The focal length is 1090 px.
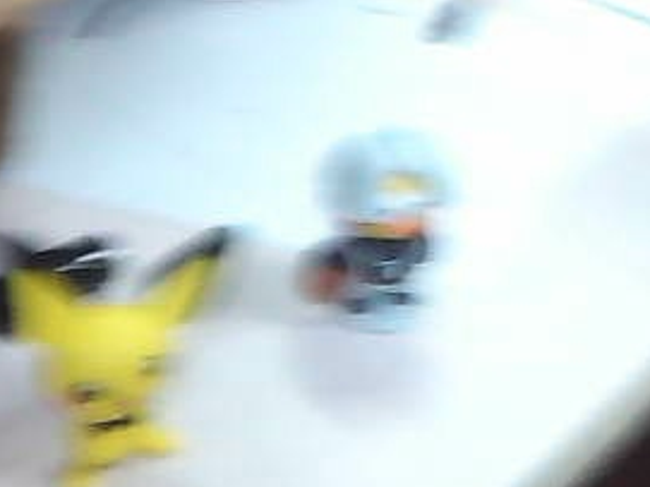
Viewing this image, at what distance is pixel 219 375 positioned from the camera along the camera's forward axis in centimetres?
33.7

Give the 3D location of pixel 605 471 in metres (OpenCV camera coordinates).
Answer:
(0.088, 0.071, 0.345)

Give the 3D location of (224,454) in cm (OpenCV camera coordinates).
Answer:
(-2.8, 5.8, 31.1)

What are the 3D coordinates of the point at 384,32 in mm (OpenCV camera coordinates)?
(30, -107, 546)

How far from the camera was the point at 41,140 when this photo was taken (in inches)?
17.73

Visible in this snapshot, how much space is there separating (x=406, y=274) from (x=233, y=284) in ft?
0.218

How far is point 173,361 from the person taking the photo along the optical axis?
0.343 meters

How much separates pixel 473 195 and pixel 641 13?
21.5 centimetres

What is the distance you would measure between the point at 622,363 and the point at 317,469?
10.6 cm

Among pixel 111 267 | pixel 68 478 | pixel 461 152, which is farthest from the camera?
pixel 461 152

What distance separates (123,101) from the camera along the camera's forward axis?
48.0cm

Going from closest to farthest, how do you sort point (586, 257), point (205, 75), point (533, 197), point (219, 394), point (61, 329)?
point (61, 329) → point (219, 394) → point (586, 257) → point (533, 197) → point (205, 75)

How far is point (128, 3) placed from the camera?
56.7 centimetres

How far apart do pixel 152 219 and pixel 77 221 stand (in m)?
0.027

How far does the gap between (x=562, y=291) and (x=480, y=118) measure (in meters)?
0.124

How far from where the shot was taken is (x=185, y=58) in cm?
51.7

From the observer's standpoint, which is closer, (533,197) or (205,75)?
(533,197)

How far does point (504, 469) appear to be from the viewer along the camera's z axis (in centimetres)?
30.7

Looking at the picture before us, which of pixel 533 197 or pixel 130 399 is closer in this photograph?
pixel 130 399

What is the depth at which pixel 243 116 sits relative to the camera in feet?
1.547

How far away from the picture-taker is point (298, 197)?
42.0 cm

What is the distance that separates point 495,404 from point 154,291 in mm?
108
